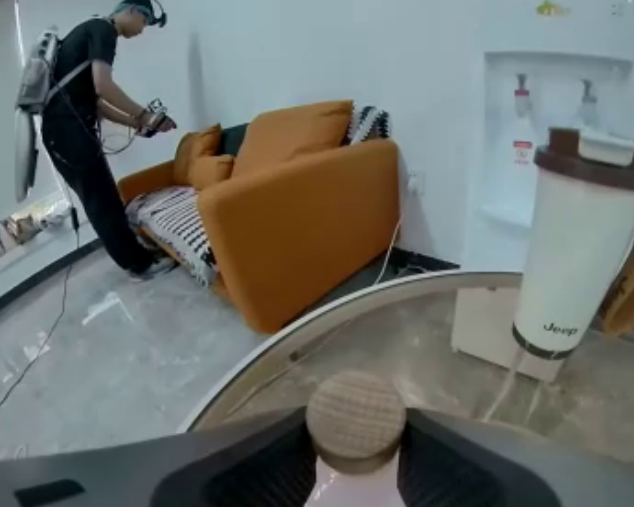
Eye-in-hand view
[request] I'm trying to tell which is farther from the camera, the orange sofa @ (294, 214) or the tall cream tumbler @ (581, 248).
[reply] orange sofa
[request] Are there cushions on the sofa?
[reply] Yes, there are.
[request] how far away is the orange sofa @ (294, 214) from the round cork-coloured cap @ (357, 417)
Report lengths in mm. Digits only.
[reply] 633
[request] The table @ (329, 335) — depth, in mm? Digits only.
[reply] 312
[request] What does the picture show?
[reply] A gripper holds something with a round wooden top near a glass table with a tumbler on it, while a person wearing a backpack stands by an orange sofa.
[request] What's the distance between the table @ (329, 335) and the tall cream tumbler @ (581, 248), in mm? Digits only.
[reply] 260
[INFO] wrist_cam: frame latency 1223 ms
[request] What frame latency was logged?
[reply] 1223 ms
